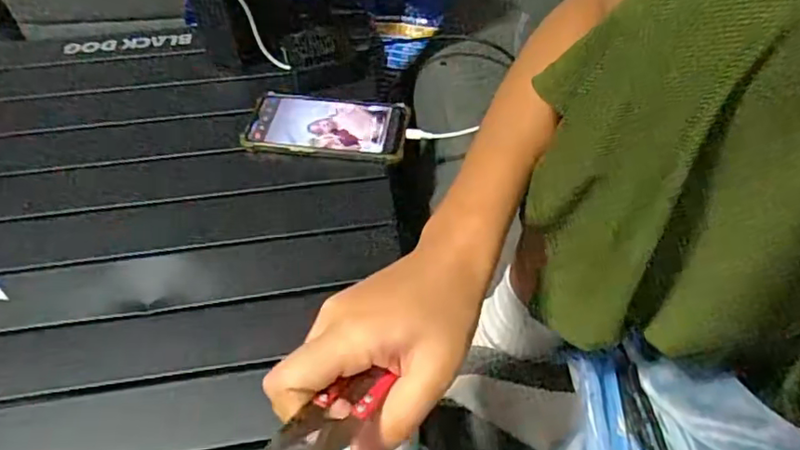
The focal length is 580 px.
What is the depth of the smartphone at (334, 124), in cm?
61.8
